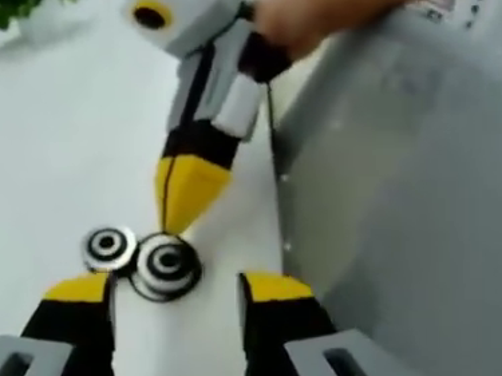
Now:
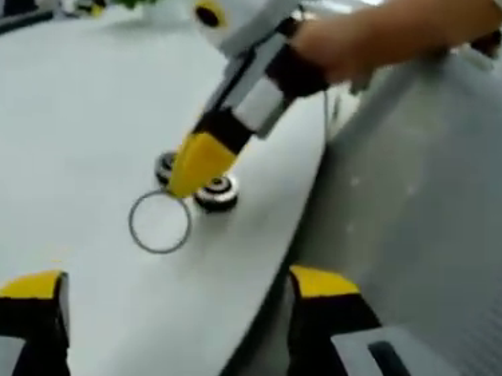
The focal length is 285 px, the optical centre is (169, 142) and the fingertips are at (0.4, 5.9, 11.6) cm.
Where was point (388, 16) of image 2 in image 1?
out of view
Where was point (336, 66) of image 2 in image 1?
[298, 43]
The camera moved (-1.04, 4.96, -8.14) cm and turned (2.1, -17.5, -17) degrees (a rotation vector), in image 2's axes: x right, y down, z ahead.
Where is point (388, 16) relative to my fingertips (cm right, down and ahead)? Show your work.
In image 1: out of view, so can't triangulate
Estimated depth ≈ 17.6 cm
Right of the camera ≈ 19.2 cm
Down from the camera ≈ -11.0 cm
From the fingertips = (right, down, depth) - fingertips = (19.2, -11.0, 17.6) - (0.4, 5.9, 11.6) = (18.8, -16.9, 6.0) cm
Would closing now pinch that exact spot? no
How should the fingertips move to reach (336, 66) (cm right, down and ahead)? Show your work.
In image 1: (298, 43)
Lens distortion: too large to triangulate
Estimated depth ≈ 19.8 cm
Right of the camera ≈ 13.7 cm
Down from the camera ≈ -6.2 cm
From the fingertips = (right, down, depth) - fingertips = (13.7, -6.2, 19.8) - (0.4, 5.9, 11.6) = (13.3, -12.1, 8.2) cm
Would closing now pinch that exact spot? no
